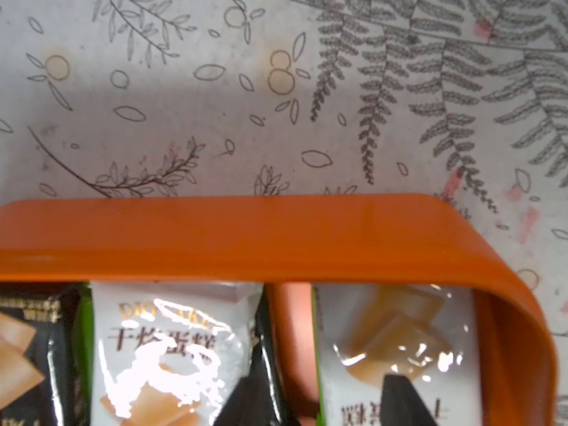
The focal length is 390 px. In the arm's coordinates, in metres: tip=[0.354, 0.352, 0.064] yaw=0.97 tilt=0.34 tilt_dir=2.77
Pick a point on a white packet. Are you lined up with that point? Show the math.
White packet: pixel (386, 328)
Where the gripper would land: (327, 366)
Error right in the image: about 0.016 m
Error up in the image: about 0.011 m
Image right, in the arm's axes = (cos(yaw), sin(yaw)) = (cos(0.97), sin(0.97)) = (0.565, 0.825)
Image up, in the arm's axes = (-sin(yaw), cos(yaw)) = (-0.825, 0.565)
Move = error right * image right + error up * image up = 0.016 * (0.565, 0.825) + 0.011 * (-0.825, 0.565) = (0.000, 0.019) m
Goal = tip + move = (0.354, 0.352) + (0.000, 0.019) = (0.354, 0.371) m
Distance to move = sqrt(0.000^2 + 0.019^2) = 0.019 m
Lined up (within 0.02 m)? 0.019 < 0.02, so yes
